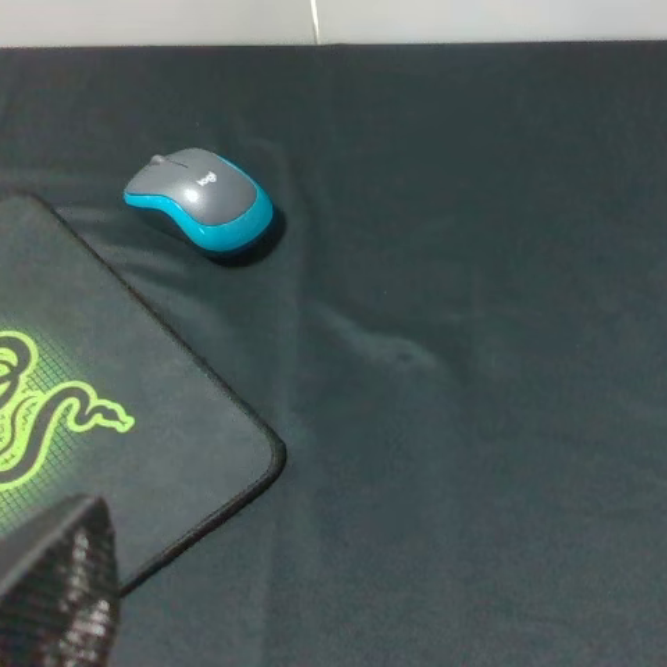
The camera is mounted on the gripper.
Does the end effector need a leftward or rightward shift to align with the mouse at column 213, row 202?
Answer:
Left.
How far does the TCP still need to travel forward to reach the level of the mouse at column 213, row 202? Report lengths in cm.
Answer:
35.9 cm.
